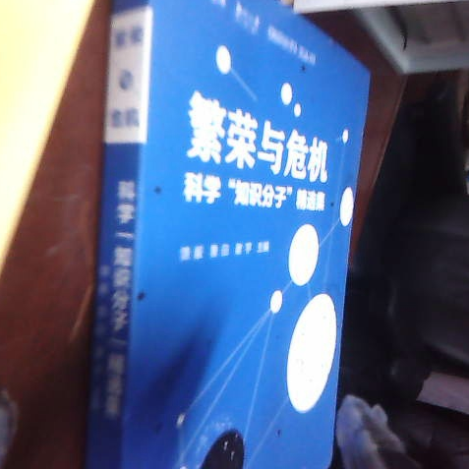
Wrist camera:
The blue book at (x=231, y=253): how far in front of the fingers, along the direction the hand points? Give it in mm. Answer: 65
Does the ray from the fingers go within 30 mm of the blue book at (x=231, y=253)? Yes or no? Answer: yes
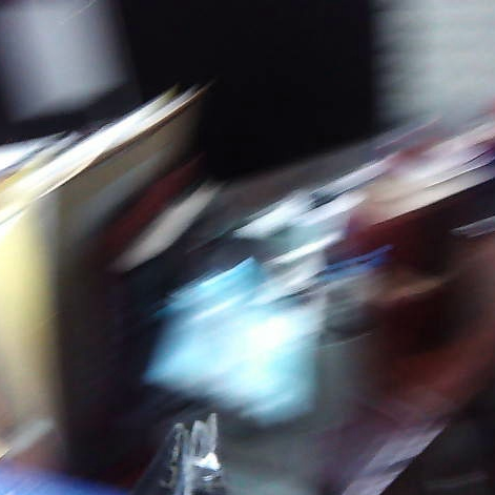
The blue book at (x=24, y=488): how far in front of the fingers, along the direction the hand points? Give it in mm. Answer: 201
